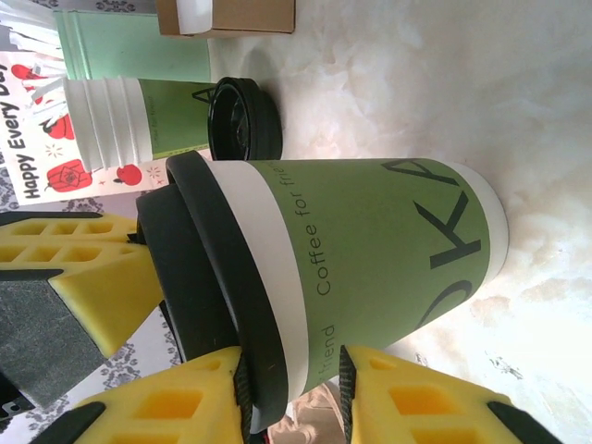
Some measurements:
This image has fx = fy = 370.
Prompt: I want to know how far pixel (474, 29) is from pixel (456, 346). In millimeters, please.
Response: Approximately 139 mm.

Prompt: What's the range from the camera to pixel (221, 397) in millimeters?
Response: Approximately 65 mm.

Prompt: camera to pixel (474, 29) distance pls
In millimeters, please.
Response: Approximately 136 mm.

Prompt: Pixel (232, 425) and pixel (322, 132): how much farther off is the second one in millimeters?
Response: Approximately 178 mm.

